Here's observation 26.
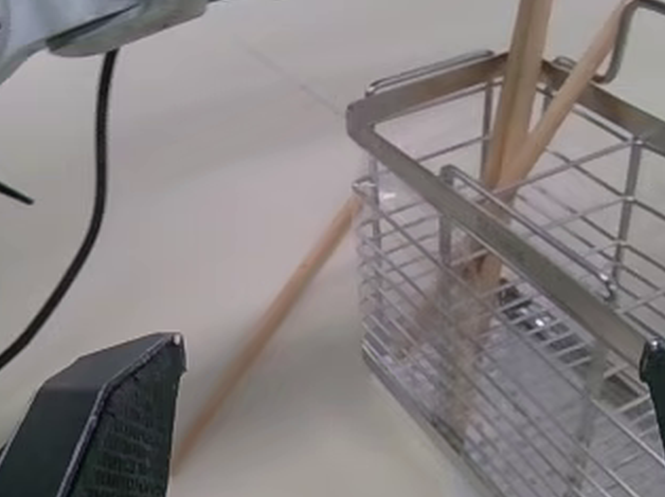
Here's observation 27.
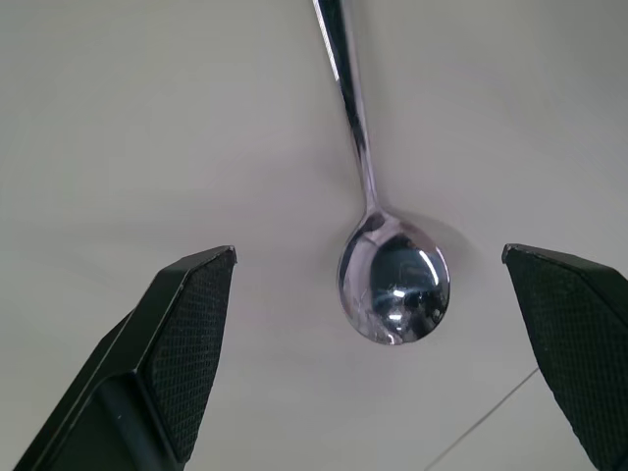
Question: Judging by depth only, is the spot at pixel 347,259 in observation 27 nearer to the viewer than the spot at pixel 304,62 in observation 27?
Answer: No

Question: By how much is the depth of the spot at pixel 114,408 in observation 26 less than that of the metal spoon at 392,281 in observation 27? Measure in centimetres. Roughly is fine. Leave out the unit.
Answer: 7

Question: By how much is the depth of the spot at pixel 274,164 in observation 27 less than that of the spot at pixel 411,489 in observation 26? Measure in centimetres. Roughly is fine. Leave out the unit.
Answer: 21

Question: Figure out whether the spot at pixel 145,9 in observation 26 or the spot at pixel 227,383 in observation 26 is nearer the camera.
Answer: spot at pixel 145,9 in observation 26

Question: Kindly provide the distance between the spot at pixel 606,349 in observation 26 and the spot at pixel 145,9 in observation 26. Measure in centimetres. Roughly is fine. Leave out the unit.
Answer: 18

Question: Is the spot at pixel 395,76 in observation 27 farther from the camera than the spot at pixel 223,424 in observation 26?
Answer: No

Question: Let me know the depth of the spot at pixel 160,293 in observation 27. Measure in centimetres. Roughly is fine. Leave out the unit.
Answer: 7

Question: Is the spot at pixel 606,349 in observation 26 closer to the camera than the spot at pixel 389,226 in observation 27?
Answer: No

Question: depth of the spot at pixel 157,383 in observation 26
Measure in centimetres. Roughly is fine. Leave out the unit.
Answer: 9

